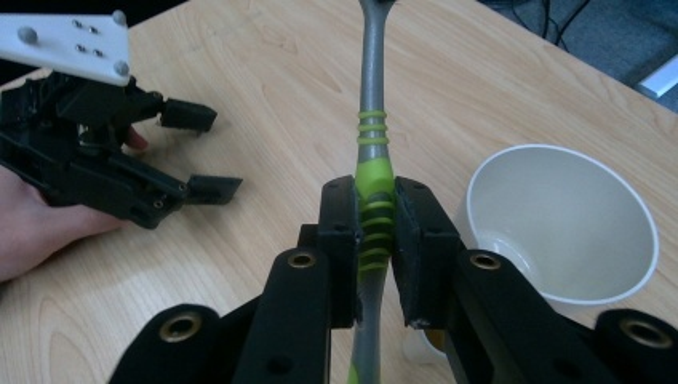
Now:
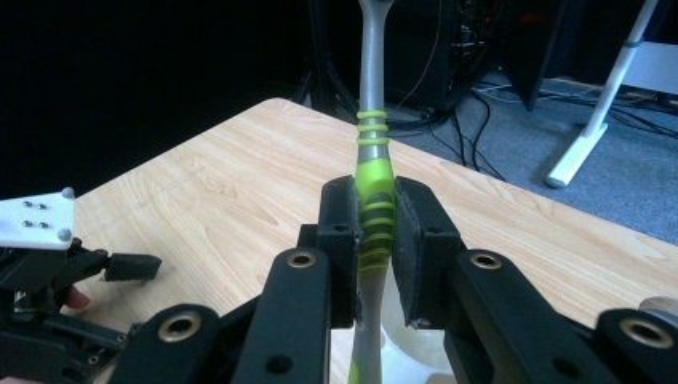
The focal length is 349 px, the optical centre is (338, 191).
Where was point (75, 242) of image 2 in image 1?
[131, 79]
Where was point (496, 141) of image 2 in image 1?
[589, 31]
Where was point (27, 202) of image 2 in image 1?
[77, 22]
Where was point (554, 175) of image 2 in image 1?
[647, 84]
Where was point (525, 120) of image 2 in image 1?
[636, 8]
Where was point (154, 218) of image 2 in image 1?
[207, 65]
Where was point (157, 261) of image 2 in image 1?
[212, 113]
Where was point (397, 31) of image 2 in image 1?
out of view
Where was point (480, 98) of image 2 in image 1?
out of view
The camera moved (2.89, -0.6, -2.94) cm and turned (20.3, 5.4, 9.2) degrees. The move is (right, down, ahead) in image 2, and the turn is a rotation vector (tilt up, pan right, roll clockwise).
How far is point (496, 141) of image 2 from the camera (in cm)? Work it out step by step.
Same point in image 1: (589, 31)
Lens distortion: small
Corrected for the turn = (589, 31) rotated by (-20.3, -5.4, -9.2) degrees = (506, 140)
Shift in x = 506 − 496 = 10 px
Pixels from centre = 506 − 338 = 168 px
Depth = (focal length × move right − pixels from centre × move ahead) ÷ shift = (349 × 2.89 − 168 × (-2.94)) ÷ 10 = (1008.61 − (-493.92)) ÷ 10 = 1502.53 ÷ 10 = 150.3 cm
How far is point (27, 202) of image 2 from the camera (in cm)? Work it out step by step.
Same point in image 1: (77, 22)
Lens distortion: small
Corrected for the turn = (77, 22) rotated by (-20.3, -5.4, -9.2) degrees = (32, 194)
Shift in y = 194 − 202 = -8 px, too small to triangulate
Depth by eye ≈ 21.0 cm
